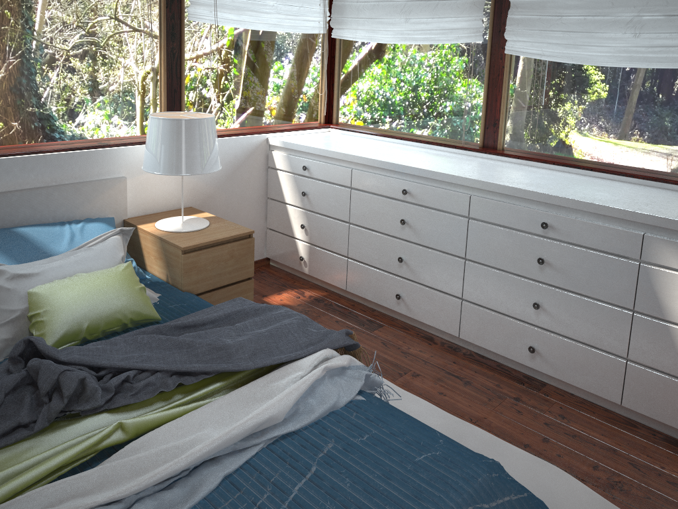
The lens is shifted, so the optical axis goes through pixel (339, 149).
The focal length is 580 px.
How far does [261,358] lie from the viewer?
1.96 meters

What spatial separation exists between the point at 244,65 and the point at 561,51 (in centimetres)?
194

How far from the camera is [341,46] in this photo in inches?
168

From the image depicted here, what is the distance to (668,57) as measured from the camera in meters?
2.72

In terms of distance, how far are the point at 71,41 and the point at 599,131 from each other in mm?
2792

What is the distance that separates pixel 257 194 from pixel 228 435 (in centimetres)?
231

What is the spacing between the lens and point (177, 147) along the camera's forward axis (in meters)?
2.83

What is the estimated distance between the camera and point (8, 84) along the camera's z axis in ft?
9.15

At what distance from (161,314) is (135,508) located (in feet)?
3.81

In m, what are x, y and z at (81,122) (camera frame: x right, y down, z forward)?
(-1.37, -0.14, 3.07)

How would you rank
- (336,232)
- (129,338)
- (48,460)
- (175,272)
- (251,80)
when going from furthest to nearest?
(251,80), (336,232), (175,272), (129,338), (48,460)

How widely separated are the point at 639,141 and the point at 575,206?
753mm

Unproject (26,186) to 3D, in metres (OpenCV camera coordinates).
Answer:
(-1.51, 0.18, 2.78)

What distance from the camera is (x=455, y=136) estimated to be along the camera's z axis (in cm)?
366

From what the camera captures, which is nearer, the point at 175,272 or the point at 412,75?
the point at 175,272

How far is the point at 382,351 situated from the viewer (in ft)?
9.41

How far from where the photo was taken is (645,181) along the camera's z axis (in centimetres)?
280

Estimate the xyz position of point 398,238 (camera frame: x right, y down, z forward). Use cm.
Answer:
(33, 48, 316)

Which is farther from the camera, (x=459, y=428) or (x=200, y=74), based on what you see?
(x=200, y=74)

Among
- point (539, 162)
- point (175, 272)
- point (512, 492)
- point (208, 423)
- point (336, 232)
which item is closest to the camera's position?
point (512, 492)

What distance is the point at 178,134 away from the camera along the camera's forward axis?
2831mm

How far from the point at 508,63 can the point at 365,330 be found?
1714 mm

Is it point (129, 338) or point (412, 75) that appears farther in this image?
point (412, 75)
